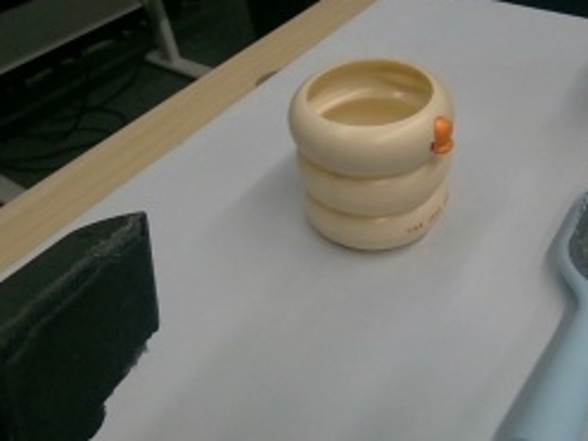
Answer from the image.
Question: How much farther from the camera is pixel (91, 81) than pixel (586, 321) (cm)? Leave out the unit.
Answer: 178.3

Question: Of pixel (446, 356) and pixel (15, 179), which is a longer way from the camera?
Answer: pixel (15, 179)

Question: Tell me whether pixel (259, 254) is closer to the camera than pixel (375, 202).
Answer: nope

Question: Given 10 cm, is pixel (444, 337) nearer the camera than that?
Answer: nope

